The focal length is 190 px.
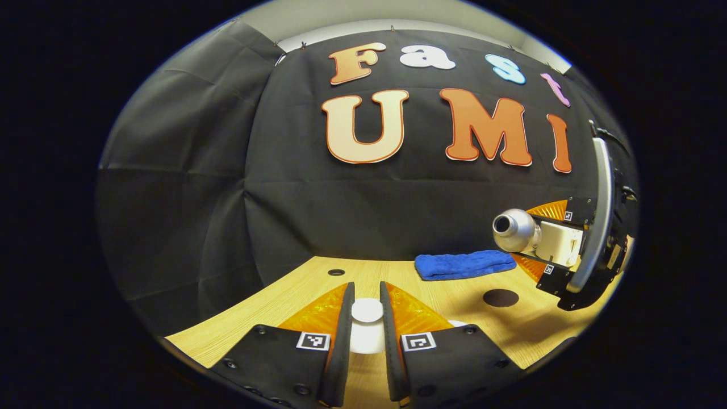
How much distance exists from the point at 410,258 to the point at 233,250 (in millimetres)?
656

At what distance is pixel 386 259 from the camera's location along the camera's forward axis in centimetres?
65.7

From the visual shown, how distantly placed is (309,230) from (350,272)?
24.2 centimetres

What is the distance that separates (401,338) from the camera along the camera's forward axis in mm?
62

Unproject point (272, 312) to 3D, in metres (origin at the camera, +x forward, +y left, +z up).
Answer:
(0.282, 0.190, -0.247)

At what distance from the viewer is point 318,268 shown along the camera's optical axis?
58.4 cm

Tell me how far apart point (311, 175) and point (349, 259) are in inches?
15.38

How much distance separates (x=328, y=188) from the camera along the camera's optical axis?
64.0cm

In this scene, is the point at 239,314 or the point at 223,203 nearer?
the point at 239,314

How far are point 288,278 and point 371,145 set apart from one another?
0.56 m

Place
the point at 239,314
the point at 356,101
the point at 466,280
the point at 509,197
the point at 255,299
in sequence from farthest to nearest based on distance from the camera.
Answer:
1. the point at 356,101
2. the point at 509,197
3. the point at 466,280
4. the point at 255,299
5. the point at 239,314

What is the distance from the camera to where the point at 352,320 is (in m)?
0.09

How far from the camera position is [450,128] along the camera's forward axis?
0.51m

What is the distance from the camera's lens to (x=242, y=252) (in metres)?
0.56

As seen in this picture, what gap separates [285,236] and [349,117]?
56.5 centimetres

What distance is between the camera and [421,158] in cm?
55.5

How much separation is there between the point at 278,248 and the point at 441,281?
0.61 m

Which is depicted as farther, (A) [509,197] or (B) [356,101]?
(B) [356,101]

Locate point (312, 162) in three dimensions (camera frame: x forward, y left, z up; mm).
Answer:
(626, 188, 189)

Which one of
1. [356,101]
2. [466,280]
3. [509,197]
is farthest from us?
[356,101]

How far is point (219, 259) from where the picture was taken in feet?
1.45

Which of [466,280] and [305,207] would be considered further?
[305,207]

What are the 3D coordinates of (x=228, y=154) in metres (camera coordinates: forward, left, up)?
(0.486, 0.479, 0.213)
